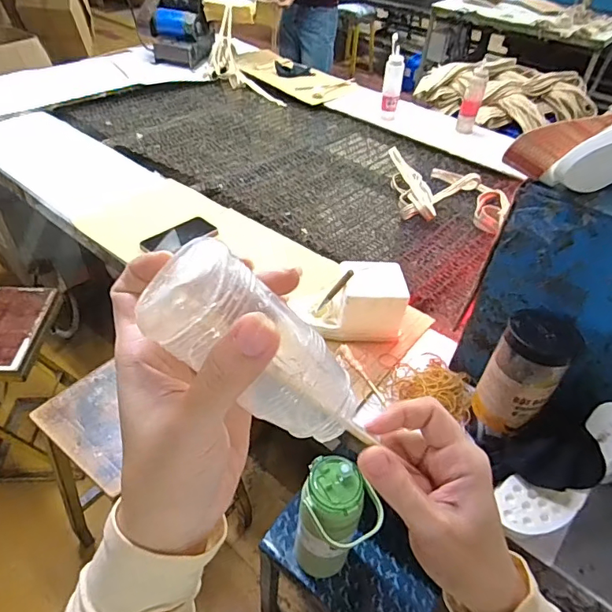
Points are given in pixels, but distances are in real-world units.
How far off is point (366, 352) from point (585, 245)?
0.383 metres

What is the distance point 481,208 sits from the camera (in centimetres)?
119.4

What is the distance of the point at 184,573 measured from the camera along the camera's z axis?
0.214 metres

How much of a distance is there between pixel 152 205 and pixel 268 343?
108.5 centimetres

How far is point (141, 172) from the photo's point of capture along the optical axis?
4.154 ft

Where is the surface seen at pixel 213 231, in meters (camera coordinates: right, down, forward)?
(-0.206, -0.164, 1.055)

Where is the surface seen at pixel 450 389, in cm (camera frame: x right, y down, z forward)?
(23.7, 13.7, 76.5)

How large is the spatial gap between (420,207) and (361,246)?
0.176m

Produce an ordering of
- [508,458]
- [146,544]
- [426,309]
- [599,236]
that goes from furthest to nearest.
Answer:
[426,309] → [508,458] → [599,236] → [146,544]

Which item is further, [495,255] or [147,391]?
[495,255]

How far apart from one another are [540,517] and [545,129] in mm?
481

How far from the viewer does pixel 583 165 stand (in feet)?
1.756

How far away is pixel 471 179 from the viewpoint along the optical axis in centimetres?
136.5

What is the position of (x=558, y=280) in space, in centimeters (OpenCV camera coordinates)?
(33.1, -3.2, 61.9)

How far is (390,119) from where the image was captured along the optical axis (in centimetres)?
163.0

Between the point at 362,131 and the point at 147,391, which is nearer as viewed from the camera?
the point at 147,391

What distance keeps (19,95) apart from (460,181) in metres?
1.429

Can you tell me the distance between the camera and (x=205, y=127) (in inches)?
63.71

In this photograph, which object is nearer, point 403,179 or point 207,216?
point 207,216

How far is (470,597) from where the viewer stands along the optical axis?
0.249 metres

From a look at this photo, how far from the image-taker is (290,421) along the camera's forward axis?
222 mm

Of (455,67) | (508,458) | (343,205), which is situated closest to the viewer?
(508,458)

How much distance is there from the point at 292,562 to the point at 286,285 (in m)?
0.770
